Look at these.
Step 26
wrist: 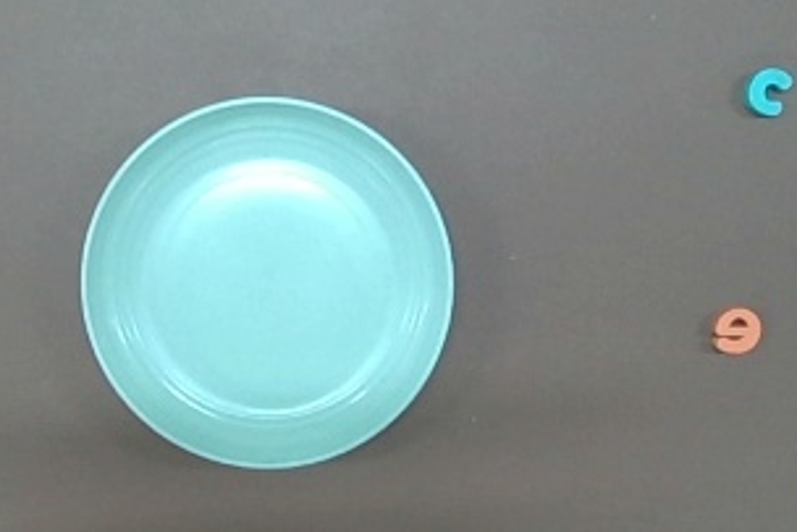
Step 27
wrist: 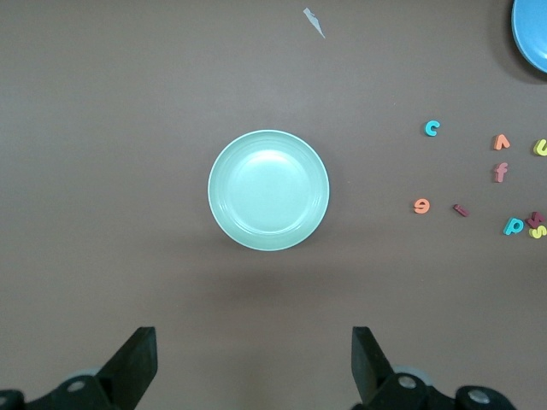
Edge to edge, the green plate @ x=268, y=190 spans 20 cm.
